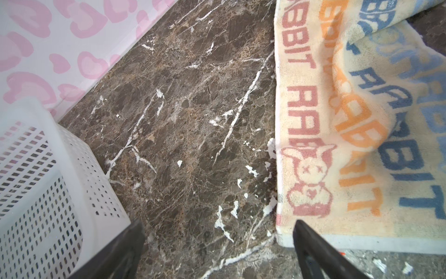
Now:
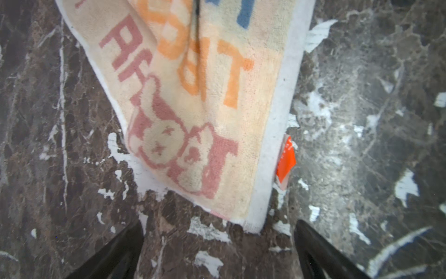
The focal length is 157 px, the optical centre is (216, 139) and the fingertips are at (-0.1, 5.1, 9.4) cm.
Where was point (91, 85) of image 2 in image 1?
[271, 103]
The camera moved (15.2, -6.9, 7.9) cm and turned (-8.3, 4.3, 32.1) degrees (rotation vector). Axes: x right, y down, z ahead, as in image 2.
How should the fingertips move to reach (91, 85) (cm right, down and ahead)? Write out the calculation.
Match in image 1: (271, 103)
Lens distortion: small
Corrected for the turn = (271, 103) rotated by (8.3, -4.3, -32.1) degrees = (227, 58)
Shift in x = 227 - 91 = 136 px
Pixels from centre = 227 - 216 = 11 px
Depth = (focal length * move right - pixels from centre * move ahead) / shift = (157 * 15.2 - 11 * 7.9) / 136 = (2386.4 - 86.9) / 136 = 2299.5 / 136 = 16.9 cm
Right of the camera ≈ -13.5 cm
Down from the camera ≈ -5.4 cm
From the fingertips = (right, down, depth) - fingertips = (-13.5, -5.4, 16.9) - (-0.1, 5.1, 9.4) = (-13.4, -10.5, 7.5) cm
Between the fingers? no
